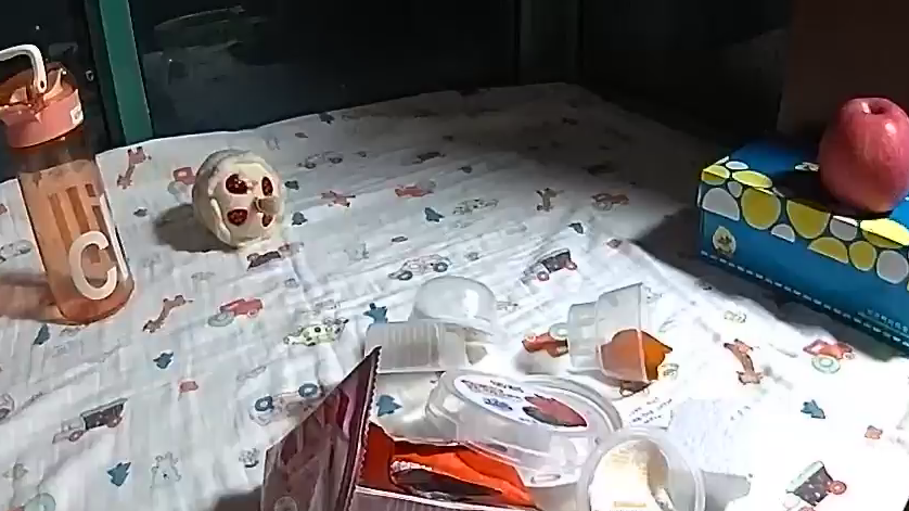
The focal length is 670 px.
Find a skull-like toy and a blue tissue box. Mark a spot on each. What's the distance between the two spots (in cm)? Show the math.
Skull-like toy: at (239, 196), depth ≈ 56.2 cm
Blue tissue box: at (835, 240), depth ≈ 42.4 cm
Offset in the image plane ≈ 47.0 cm
Depth offset = 56.2 − 42.4 = 13.8 cm
Total distance = √(offset in the image plane² + depth offset²) = √(47.0² + 13.8²) = 49.0 cm
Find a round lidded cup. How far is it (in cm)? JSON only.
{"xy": [640, 495], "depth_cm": 31.8}
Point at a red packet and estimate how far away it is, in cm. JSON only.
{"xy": [320, 478], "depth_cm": 25.7}
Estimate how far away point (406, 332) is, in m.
0.397
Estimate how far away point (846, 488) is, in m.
0.325
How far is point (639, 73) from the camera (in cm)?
87.7
